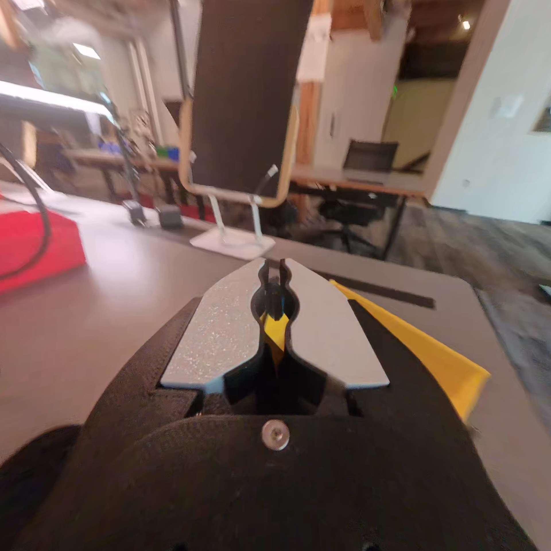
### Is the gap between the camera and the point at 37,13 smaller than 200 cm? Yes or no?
No

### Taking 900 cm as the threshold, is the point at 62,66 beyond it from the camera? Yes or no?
No

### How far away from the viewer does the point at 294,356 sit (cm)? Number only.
7

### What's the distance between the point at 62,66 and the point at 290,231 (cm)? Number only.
557

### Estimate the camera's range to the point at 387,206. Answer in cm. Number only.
160

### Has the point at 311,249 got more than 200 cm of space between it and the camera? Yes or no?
No

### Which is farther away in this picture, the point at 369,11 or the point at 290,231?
point at 369,11

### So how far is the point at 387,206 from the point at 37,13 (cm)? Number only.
611

